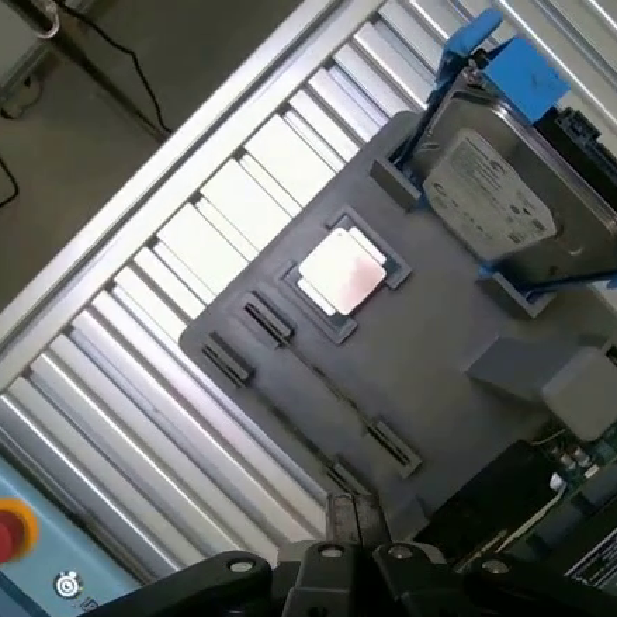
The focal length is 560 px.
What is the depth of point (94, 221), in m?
0.35
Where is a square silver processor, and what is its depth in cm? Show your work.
Location: (342, 273)
Endpoints: (313, 300), (372, 241)
Size in pixels = sqrt((372 - 313)**2 + (300 - 241)**2) = 83 px
True size ~ 5.0 cm
Depth = focal length * true size / size in pixels = 560 * 5.0 / 83 = 33.7 cm
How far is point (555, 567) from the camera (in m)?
0.34
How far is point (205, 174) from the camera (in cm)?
35.2
